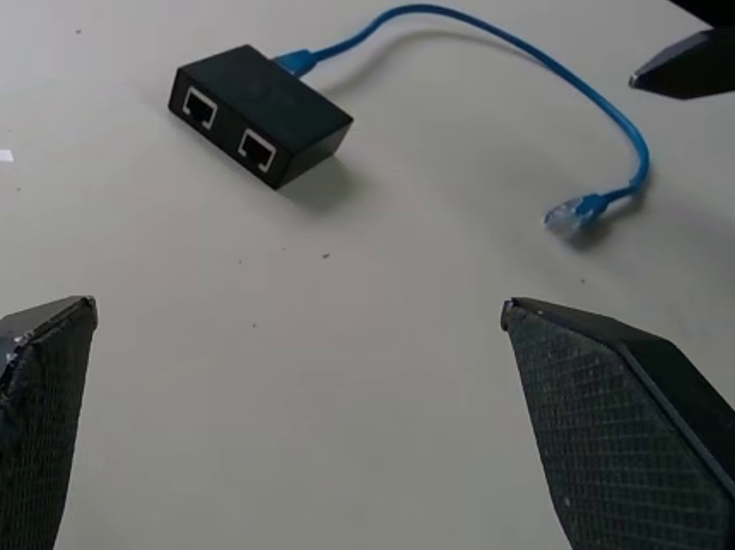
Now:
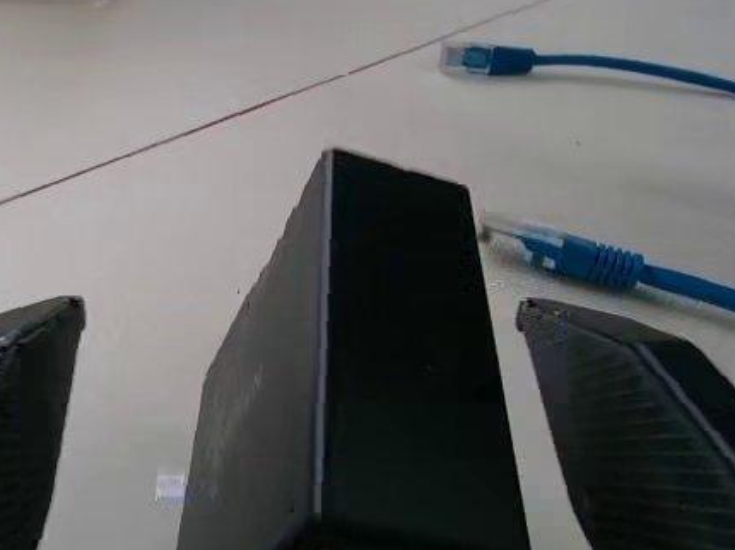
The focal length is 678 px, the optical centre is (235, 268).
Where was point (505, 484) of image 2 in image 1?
on the gripper
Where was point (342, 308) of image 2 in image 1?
moved
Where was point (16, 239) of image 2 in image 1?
out of view
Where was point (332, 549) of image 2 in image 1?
moved
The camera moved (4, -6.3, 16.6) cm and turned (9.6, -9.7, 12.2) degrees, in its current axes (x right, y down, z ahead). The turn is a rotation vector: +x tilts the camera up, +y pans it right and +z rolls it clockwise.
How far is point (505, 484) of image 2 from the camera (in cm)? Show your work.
In image 1: it moves with the camera, so can't triangulate
Depth: about 6.5 cm
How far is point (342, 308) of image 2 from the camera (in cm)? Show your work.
In image 1: it moved, so can't triangulate
Depth: about 7.2 cm
